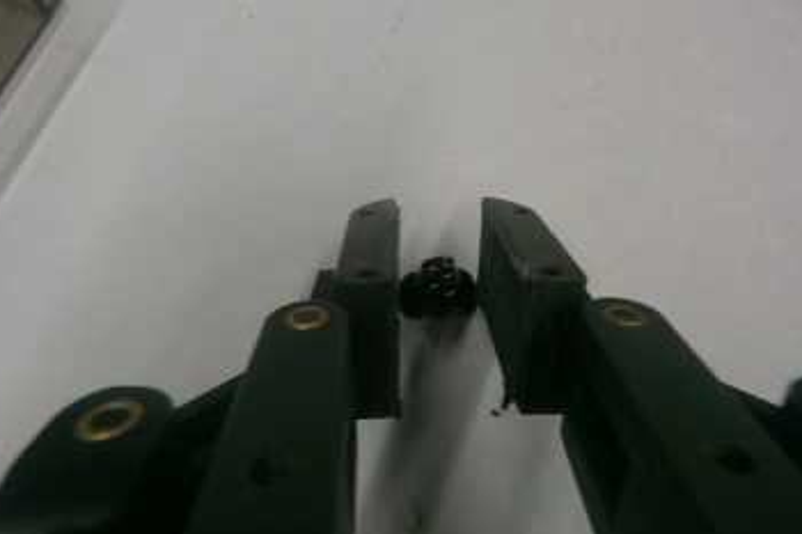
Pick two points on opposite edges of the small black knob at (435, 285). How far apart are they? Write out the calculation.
True span: about 1.2 cm
Edge pixels: (433, 260), (439, 317)
Span in pixels = sqrt((439 - 433)^2 + (317 - 260)^2) = 57 px
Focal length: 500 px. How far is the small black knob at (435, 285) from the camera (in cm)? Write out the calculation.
Depth = focal length * true span / span in pixels = 500 * 1.2 / 57 = 10.5 cm
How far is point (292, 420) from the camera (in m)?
0.056
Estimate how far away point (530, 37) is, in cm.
13.0
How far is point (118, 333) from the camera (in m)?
0.104
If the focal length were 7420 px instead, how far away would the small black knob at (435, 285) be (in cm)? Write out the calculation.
Depth = focal length * true span / span in pixels = 7420 * 1.2 / 57 = 156.2 cm
